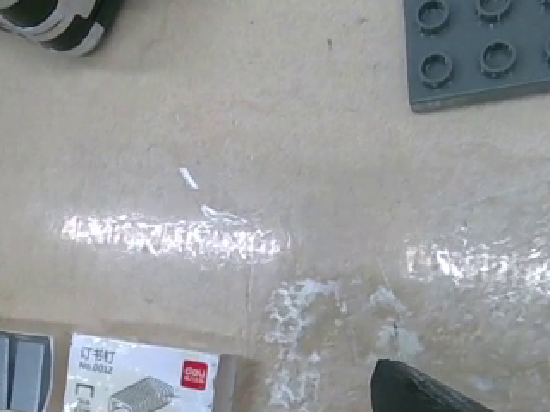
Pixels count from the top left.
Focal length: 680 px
How far is the spot at pixel (342, 354) away from the point seen at (145, 385)? A rough figure will do. 62 mm
Distance of the spot at pixel (497, 74) from the lens? A rough figure will do. 198 mm
depth check: the spot at pixel (73, 306) beyond the spot at pixel (342, 354)? Yes
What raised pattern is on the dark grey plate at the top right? rows of round, hollow studs
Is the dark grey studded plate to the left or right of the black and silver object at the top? right
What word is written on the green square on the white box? The square is red; it says deli
Tell me the distance between the camera and the point seen at (145, 385). A rough figure will do. 206 mm
